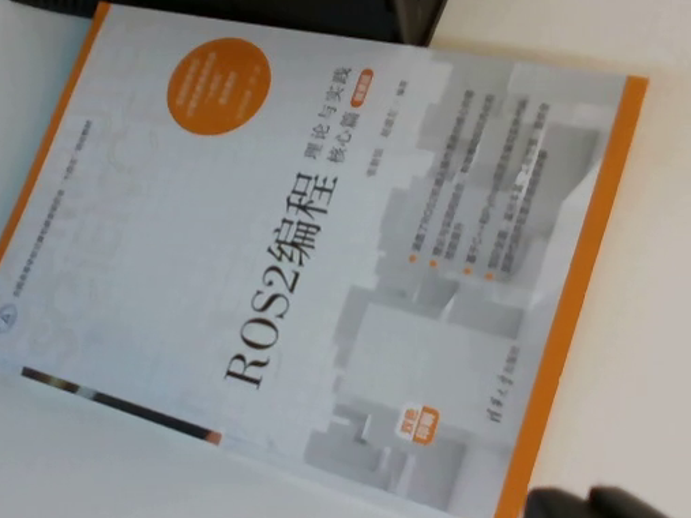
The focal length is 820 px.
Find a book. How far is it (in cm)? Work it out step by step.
Position in the image: (301, 248)
Edges: (39, 150), (578, 311)
Size in the image = sqrt((578 - 39)^2 + (311 - 150)^2) = 563 px
True size ≈ 26.1 cm
Depth = focal length * true size / size in the image = 820 * 26.1 / 563 = 38.0 cm
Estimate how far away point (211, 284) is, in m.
0.364
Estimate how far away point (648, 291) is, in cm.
33.6
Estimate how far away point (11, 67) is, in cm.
47.5
